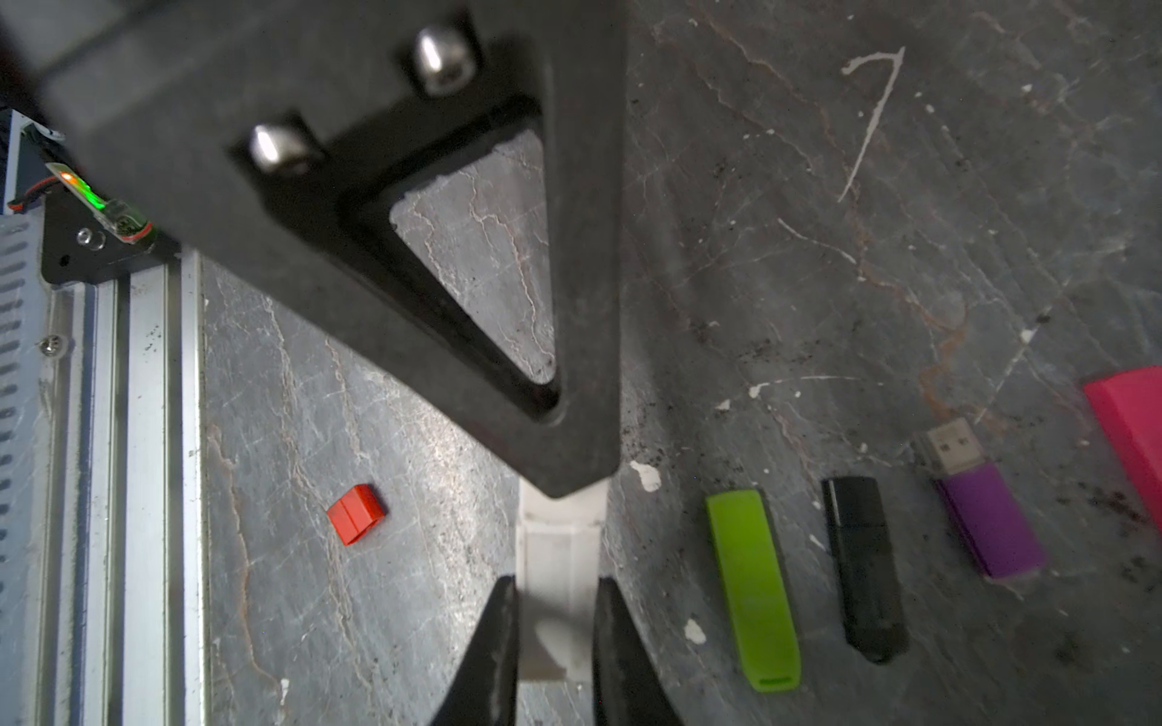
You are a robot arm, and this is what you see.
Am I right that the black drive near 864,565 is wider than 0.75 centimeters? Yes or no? Yes.
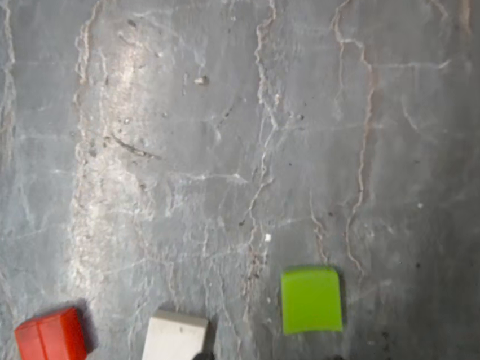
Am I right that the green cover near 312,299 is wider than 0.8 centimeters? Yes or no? Yes.
